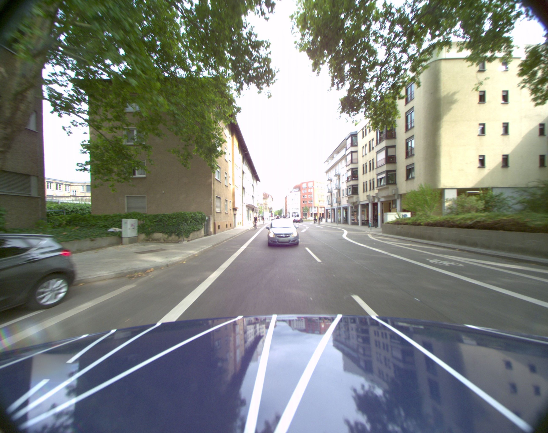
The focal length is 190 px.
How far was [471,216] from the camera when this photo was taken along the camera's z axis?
962 centimetres

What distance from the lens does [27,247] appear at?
3.48m

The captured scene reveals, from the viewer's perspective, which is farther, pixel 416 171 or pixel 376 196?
pixel 376 196

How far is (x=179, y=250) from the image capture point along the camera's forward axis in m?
9.81

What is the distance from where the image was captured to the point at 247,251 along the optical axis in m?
9.64

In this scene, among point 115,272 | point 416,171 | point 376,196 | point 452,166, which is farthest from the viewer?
point 376,196

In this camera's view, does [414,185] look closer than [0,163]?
No

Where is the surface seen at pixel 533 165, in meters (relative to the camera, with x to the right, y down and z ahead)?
(21.68, -4.42, 16.11)

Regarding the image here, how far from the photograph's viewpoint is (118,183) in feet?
43.5

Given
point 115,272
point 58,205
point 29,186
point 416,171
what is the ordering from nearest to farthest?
point 115,272, point 29,186, point 416,171, point 58,205

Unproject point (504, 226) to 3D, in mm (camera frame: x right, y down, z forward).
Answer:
(9312, 312, 7827)

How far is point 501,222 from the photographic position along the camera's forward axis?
8032mm

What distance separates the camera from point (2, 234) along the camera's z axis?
677 cm

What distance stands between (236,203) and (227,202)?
133 inches

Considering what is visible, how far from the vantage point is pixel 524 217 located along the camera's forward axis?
7817 mm

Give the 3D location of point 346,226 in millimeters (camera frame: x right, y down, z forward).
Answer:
(10729, 1223, 28904)

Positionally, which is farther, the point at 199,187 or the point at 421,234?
the point at 199,187

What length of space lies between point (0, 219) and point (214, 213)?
10.8 m

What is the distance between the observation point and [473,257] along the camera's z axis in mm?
7786

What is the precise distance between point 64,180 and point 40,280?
7291 cm

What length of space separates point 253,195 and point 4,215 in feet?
135

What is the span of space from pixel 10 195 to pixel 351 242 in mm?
18975

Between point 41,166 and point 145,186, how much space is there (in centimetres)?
565
